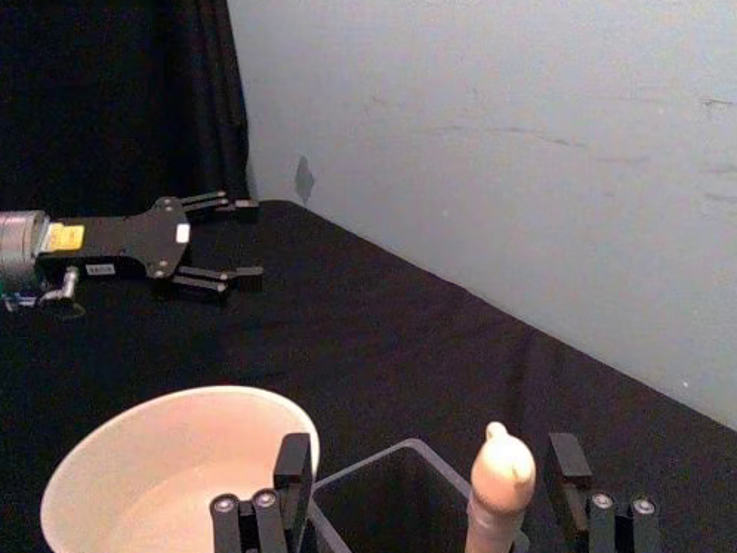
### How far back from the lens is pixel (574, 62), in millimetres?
435 millimetres

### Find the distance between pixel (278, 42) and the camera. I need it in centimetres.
84.6 centimetres

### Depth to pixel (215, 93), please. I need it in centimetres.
99.6 centimetres

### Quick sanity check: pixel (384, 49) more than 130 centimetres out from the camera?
nope

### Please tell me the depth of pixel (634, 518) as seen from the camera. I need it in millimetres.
126 millimetres

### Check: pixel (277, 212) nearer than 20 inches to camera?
nope

